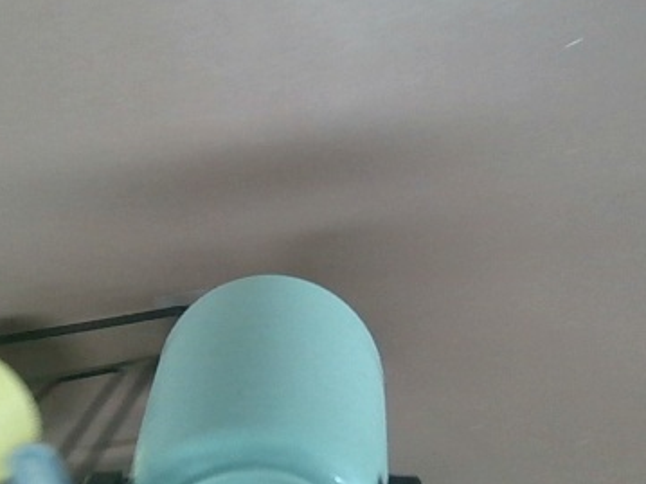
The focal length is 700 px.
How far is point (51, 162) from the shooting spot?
392 millimetres

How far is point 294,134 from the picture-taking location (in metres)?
0.390

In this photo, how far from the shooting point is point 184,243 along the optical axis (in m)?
0.404

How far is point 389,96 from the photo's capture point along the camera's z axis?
0.386 metres

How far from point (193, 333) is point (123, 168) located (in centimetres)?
22.7

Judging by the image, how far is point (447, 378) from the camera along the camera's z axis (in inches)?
16.85

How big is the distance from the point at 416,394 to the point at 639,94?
21.5cm

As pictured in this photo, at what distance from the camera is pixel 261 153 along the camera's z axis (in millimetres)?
393

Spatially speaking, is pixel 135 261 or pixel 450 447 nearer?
pixel 135 261

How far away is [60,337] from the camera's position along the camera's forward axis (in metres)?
0.415

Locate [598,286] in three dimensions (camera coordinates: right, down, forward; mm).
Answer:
(163, 27, 415)

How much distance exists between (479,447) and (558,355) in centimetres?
7.7

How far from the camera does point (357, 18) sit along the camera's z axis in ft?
1.234

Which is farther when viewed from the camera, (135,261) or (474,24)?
(135,261)

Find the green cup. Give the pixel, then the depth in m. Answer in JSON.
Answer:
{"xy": [261, 477], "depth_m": 0.132}

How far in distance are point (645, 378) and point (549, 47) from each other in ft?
0.688

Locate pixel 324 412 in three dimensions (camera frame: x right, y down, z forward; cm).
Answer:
(0.0, 3.7, 15.0)
